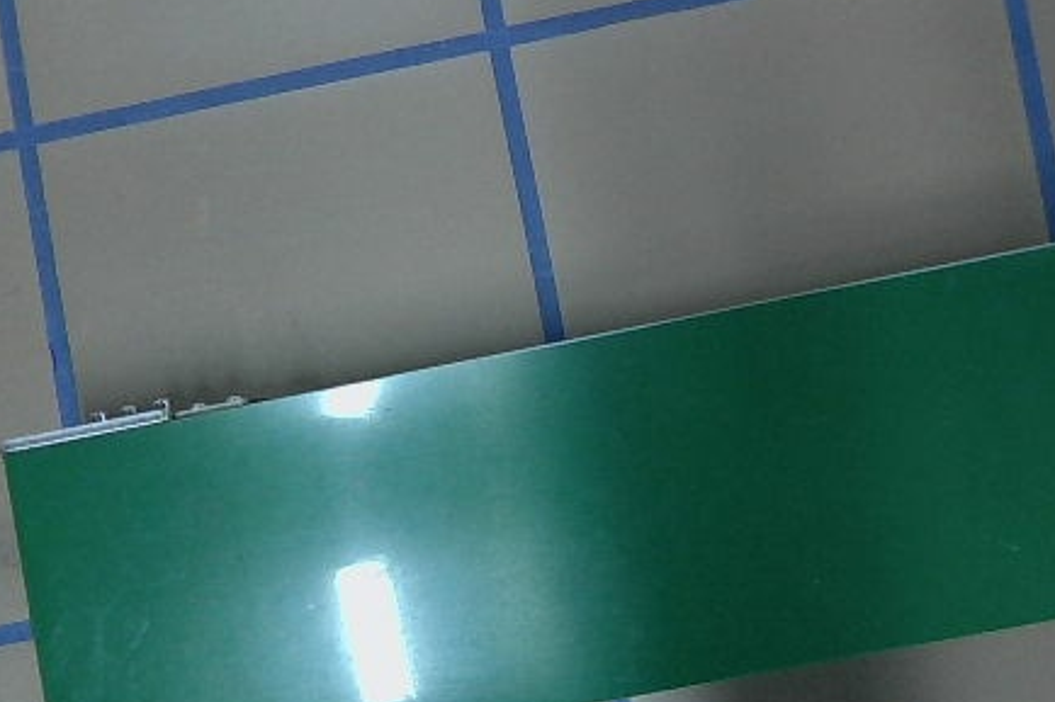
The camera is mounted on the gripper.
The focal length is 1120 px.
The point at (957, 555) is 7.1 centimeters above the work surface.
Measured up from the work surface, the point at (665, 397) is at 7.2 centimeters.
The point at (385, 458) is 7.2 centimeters above the work surface.
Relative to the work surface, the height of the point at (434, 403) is 7.2 centimeters.
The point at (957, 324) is 7.1 centimeters above the work surface.
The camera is 53.8 centimeters above the work surface.
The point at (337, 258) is 0.0 centimeters above the work surface.
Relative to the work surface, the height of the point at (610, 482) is 7.2 centimeters.
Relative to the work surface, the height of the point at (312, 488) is 7.1 centimeters.
